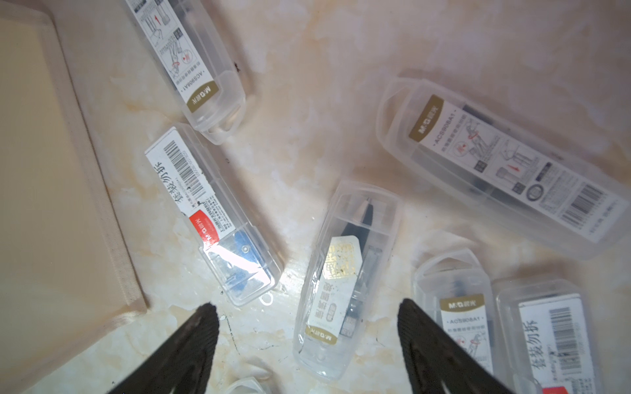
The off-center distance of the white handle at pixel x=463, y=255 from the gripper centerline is 10cm right.
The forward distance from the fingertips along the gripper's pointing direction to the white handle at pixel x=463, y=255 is 5cm.
